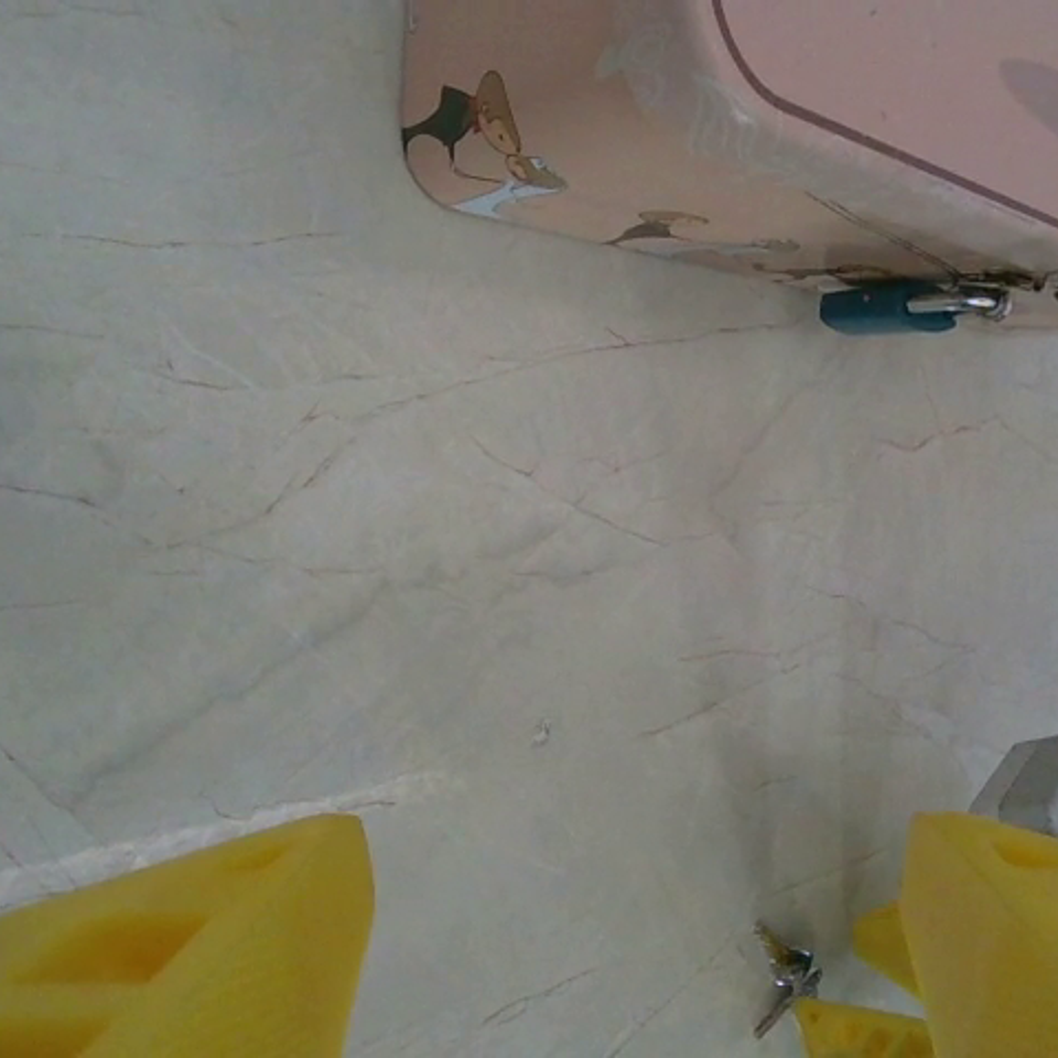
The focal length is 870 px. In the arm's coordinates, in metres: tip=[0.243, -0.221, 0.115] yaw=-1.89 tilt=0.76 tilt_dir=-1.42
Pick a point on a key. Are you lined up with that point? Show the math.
Key: at (781, 973)
Where the gripper would land if lowered vertically: (306, 664)
Gap right in the picture: about 0.140 m
Gap up in the picture: about -0.128 m
Picture right, in the arm's axes = (cos(yaw), sin(yaw)) = (cos(-1.89), sin(-1.89)) = (-0.314, -0.949)
Picture up, in the arm's axes = (-sin(yaw), cos(yaw)) = (0.949, -0.314)
Move = gap right * picture right + gap up * picture up = 0.140 * (-0.314, -0.949) + (-0.128) * (0.949, -0.314) = (-0.165, -0.093) m
Goal = tip + move = (0.243, -0.221) + (-0.165, -0.093) = (0.078, -0.314) m
Length of the move = sqrt((-0.165)^2 + (-0.093)^2) = 0.189 m
Lined up (within 0.02 m)? 0.189 >= 0.02, so no
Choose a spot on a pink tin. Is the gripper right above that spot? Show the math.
Pink tin: at (970, 133)
Where the gripper would land if lowered vertically: (306, 664)
Gap right in the picture: about 0.075 m
Gap up in the picture: about 0.090 m
Picture right, in the arm's axes = (cos(yaw), sin(yaw)) = (cos(-1.89), sin(-1.89)) = (-0.314, -0.949)
Picture up, in the arm's axes = (-sin(yaw), cos(yaw)) = (0.949, -0.314)
Move = gap right * picture right + gap up * picture up = 0.075 * (-0.314, -0.949) + 0.090 * (0.949, -0.314) = (0.062, -0.099) m
Goal = tip + move = (0.243, -0.221) + (0.062, -0.099) = (0.305, -0.320) m
Length of the move = sqrt(0.062^2 + (-0.099)^2) = 0.117 m
Lined up (within 0.02 m)? 0.117 >= 0.02, so no
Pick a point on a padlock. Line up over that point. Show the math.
Padlock: at (889, 307)
Where the gripper would land if lowered vertically: (306, 664)
Gap right in the picture: about 0.130 m
Gap up in the picture: about 0.071 m
Picture right, in the arm's axes = (cos(yaw), sin(yaw)) = (cos(-1.89), sin(-1.89)) = (-0.314, -0.949)
Picture up, in the arm's axes = (-sin(yaw), cos(yaw)) = (0.949, -0.314)
Move = gap right * picture right + gap up * picture up = 0.130 * (-0.314, -0.949) + 0.071 * (0.949, -0.314) = (0.027, -0.146) m
Goal = tip + move = (0.243, -0.221) + (0.027, -0.146) = (0.270, -0.367) m
Length of the move = sqrt(0.027^2 + (-0.146)^2) = 0.148 m
Lined up to begin with (within 0.02 m)? 0.148 >= 0.02, so no
